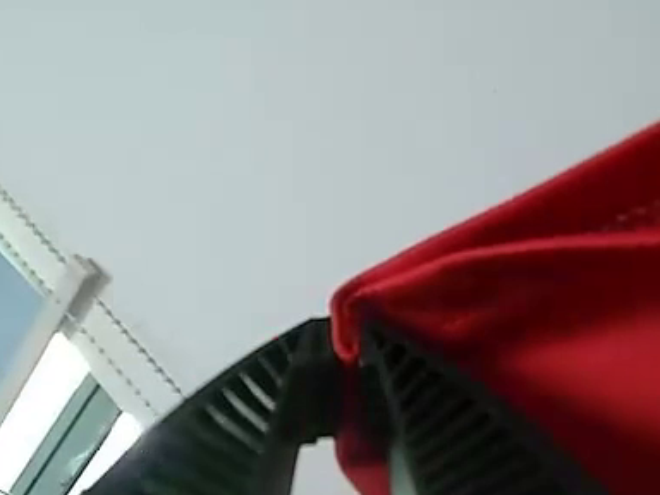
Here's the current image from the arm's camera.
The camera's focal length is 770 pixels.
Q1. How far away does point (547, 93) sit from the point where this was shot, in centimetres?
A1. 46.9 centimetres

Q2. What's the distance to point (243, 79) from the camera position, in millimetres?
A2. 600 millimetres

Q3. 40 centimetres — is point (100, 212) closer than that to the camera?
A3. no

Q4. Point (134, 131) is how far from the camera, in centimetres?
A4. 66.1 centimetres

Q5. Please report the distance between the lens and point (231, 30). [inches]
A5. 23.9 inches

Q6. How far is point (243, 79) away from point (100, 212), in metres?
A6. 0.183 metres

